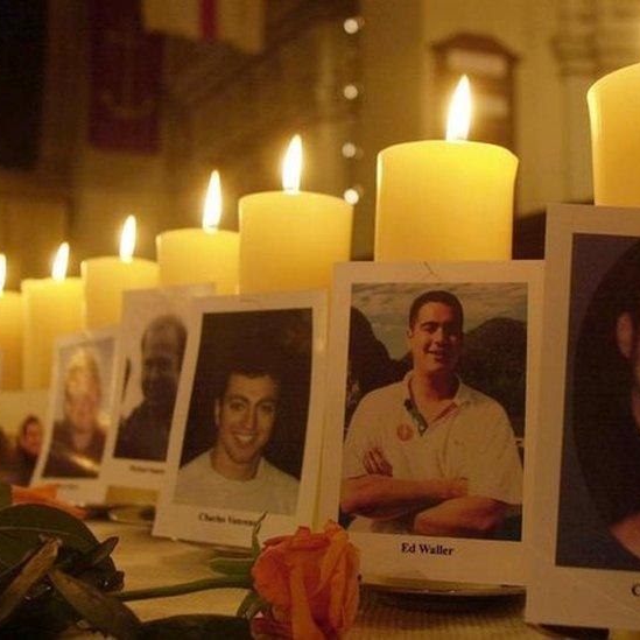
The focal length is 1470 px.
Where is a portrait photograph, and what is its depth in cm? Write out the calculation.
Pixel: (431, 407)
Edges: (434, 265), (438, 577)
Span in pixels = √((438 − 434)² + (577 − 265)²) = 312 px
True span ≈ 13.8 cm
Distance = focal length × true span / span in pixels = 1470 × 13.8 / 312 = 65.0 cm
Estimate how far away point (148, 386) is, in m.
0.87
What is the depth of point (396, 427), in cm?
65.3
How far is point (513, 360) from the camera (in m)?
0.65
